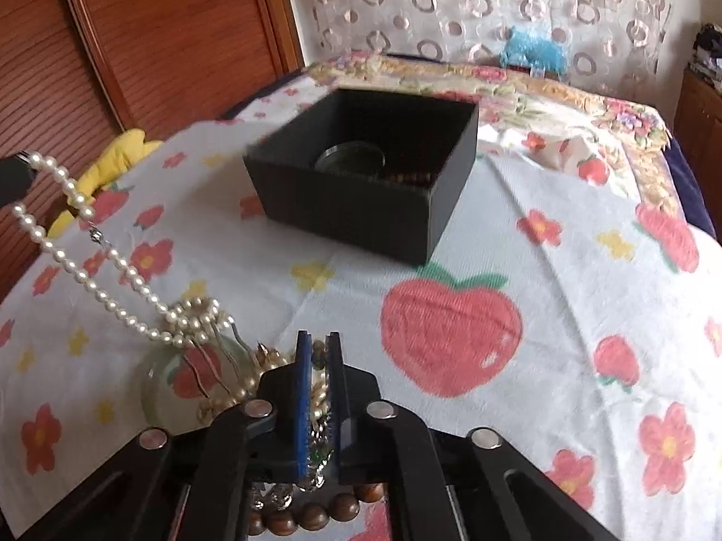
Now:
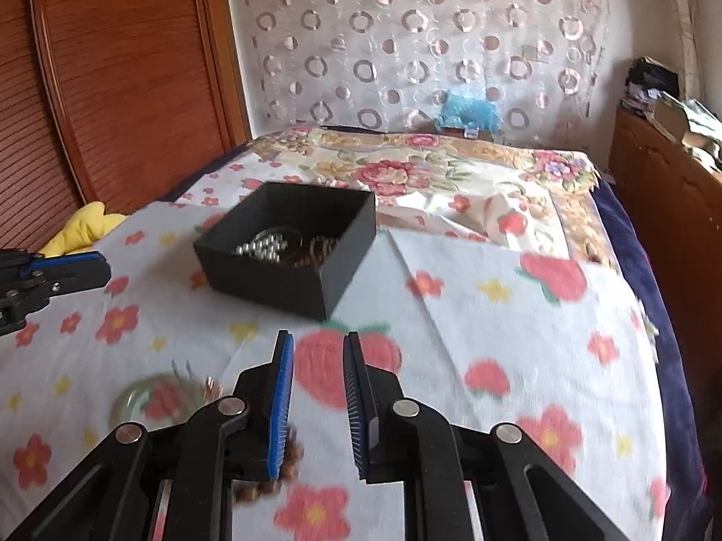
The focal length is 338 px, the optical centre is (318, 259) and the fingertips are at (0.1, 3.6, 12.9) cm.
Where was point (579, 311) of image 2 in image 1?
[695, 282]
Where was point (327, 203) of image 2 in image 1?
[418, 111]
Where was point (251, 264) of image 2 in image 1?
[326, 181]
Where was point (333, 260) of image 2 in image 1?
[443, 178]
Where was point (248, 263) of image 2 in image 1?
[322, 180]
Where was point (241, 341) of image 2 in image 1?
[308, 289]
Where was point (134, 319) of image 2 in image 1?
[166, 258]
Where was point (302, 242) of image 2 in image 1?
[385, 161]
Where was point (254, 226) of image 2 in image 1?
[322, 140]
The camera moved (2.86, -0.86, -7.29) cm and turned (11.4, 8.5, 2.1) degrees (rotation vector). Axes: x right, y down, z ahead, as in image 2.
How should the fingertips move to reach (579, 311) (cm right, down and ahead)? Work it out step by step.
Match in image 1: (695, 282)
Lens distortion: too large to triangulate
Depth ≈ 23.4 cm
Right of the camera ≈ 23.5 cm
Down from the camera ≈ 4.6 cm
Offset = (right, down, depth) - fingertips = (23.5, 4.6, 23.4) - (0.1, 3.6, 12.9) = (23.4, 1.0, 10.5) cm
Between the fingers? no
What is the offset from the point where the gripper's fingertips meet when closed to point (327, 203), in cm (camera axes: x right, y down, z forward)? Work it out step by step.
Match in image 1: (418, 111)
Lens distortion: too large to triangulate
Depth ≈ 34.6 cm
Right of the camera ≈ 1.0 cm
Down from the camera ≈ -5.9 cm
Offset = (right, down, depth) - fingertips = (1.0, -5.9, 34.6) - (0.1, 3.6, 12.9) = (0.9, -9.5, 21.7) cm
Between the fingers? no
